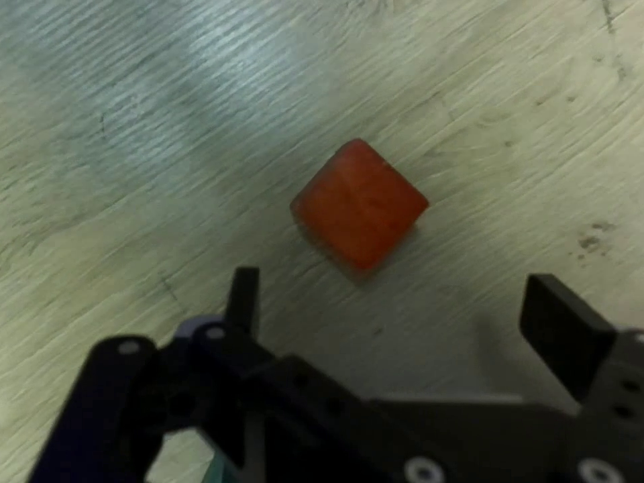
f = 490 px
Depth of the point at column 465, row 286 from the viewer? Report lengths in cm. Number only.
23.7

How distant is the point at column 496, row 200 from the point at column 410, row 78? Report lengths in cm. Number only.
6.8

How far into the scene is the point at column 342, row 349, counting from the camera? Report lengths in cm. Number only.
23.3

